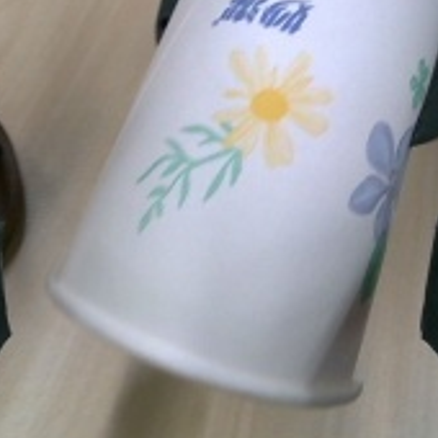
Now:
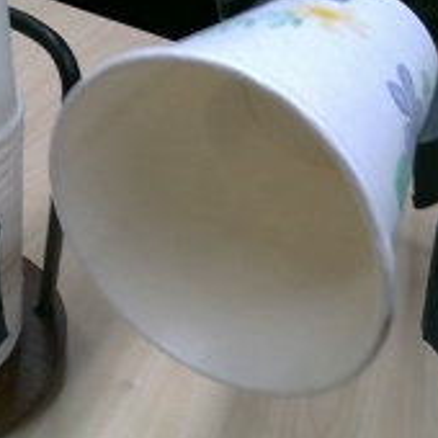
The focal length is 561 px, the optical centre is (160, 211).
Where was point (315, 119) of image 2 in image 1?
moved
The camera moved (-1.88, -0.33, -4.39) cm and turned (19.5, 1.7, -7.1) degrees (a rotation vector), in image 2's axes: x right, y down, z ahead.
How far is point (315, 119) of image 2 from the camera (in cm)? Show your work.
Match in image 1: it moved, so can't triangulate
Depth ≈ 7.7 cm
